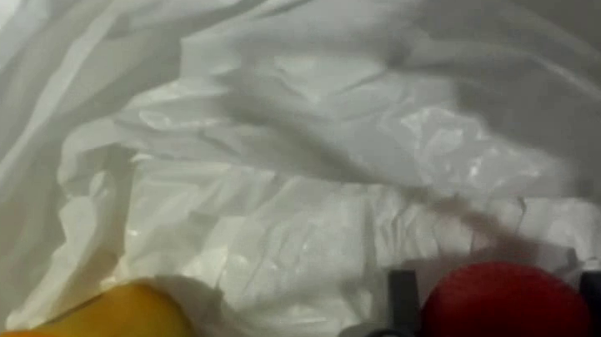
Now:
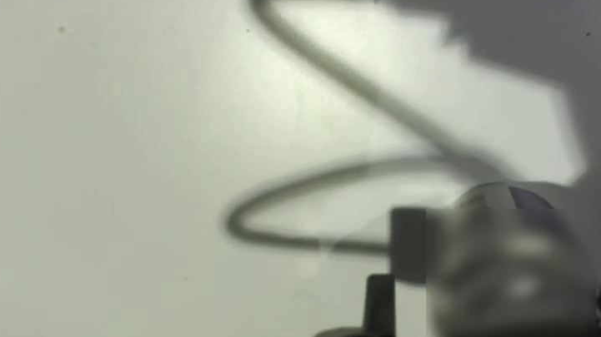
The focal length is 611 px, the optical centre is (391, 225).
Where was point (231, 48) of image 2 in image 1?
out of view
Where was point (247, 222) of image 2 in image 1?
out of view
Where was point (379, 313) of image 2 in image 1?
on the gripper
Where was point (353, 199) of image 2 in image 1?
out of view
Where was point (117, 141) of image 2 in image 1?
out of view
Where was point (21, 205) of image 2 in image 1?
out of view
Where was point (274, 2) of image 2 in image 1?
out of view
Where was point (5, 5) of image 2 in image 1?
out of view
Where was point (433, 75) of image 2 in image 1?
out of view
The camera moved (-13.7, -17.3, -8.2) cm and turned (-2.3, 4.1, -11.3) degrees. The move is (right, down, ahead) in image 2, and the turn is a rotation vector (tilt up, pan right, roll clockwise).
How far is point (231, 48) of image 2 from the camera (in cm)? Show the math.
Match in image 1: out of view, so can't triangulate
Estimated depth ≈ 21.2 cm
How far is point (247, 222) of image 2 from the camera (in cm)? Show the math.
Match in image 1: out of view, so can't triangulate
Estimated depth ≈ 23.0 cm
